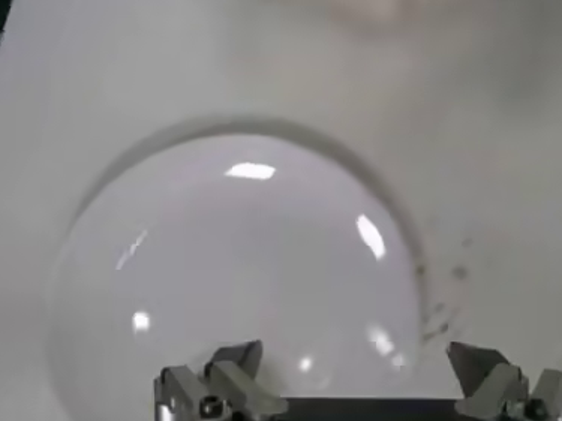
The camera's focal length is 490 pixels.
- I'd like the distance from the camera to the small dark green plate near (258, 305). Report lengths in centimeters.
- I can't answer that: there isn't a small dark green plate in the photo.
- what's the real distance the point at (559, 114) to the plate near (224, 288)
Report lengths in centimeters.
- Approximately 37.1 centimeters
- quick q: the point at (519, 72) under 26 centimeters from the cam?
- No
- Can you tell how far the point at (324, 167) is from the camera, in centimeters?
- Approximately 43.2 centimeters
